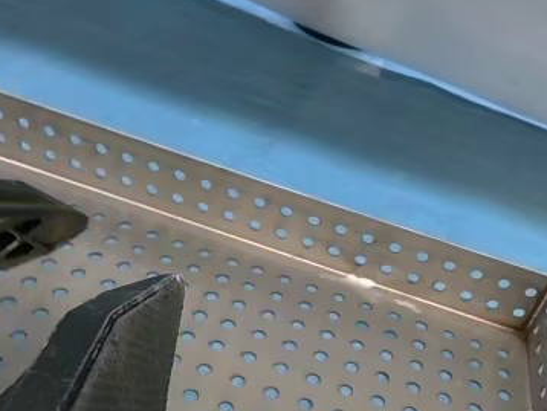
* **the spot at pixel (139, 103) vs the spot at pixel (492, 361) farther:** the spot at pixel (139, 103)
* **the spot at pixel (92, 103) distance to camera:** 0.424 meters
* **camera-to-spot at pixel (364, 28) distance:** 0.613 meters
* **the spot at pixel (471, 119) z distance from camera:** 0.559 meters
